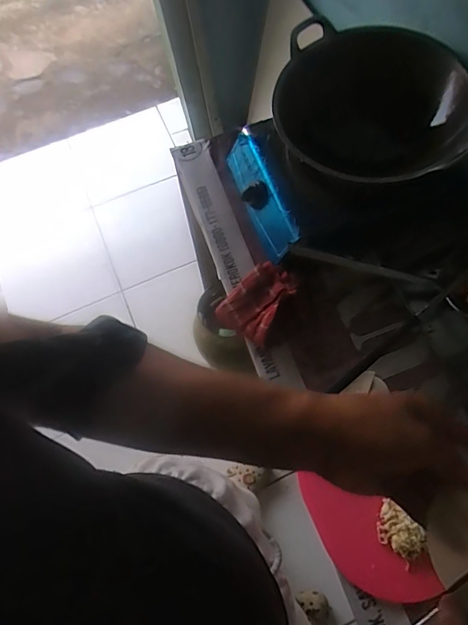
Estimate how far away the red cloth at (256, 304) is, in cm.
81.7
